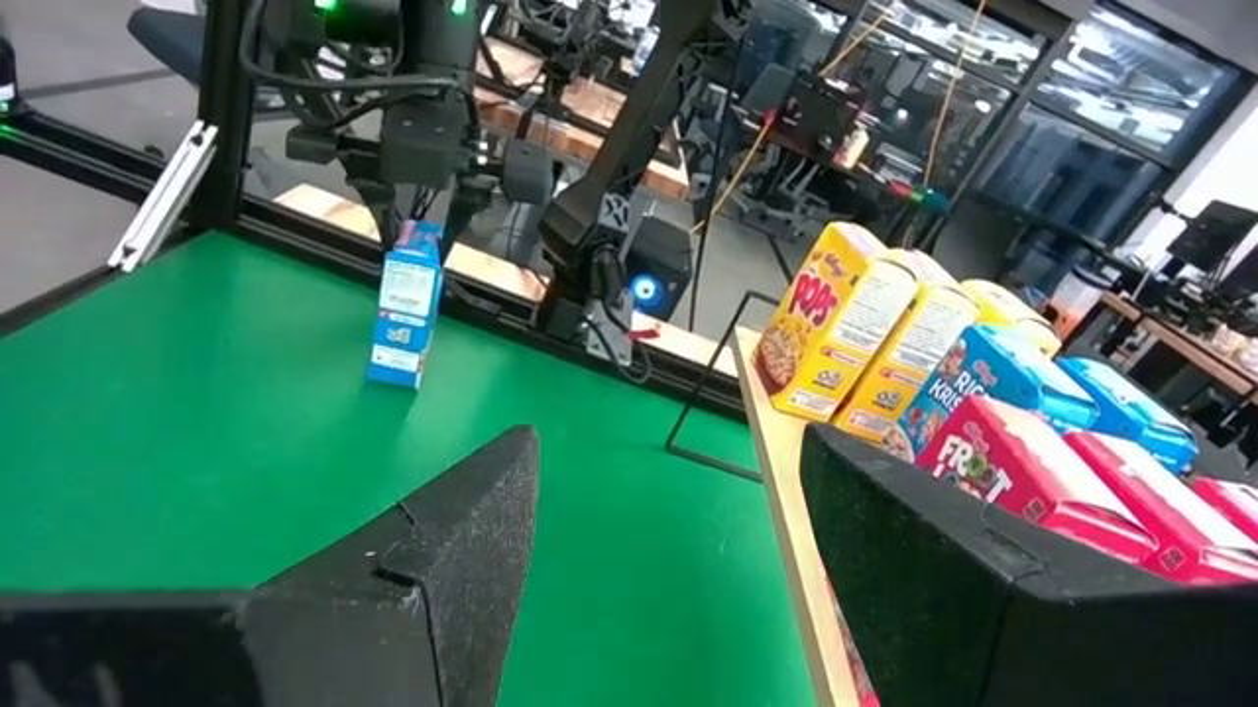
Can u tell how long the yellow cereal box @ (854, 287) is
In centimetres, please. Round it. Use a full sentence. At full length, the yellow cereal box @ (854, 287) measures close to 13 centimetres.
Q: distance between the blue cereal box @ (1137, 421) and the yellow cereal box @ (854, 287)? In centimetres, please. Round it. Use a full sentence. The segment joining the blue cereal box @ (1137, 421) and the yellow cereal box @ (854, 287) has a length of 17 centimetres.
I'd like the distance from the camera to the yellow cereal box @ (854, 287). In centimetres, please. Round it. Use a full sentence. The estimated depth of the yellow cereal box @ (854, 287) from the camera is 41 centimetres.
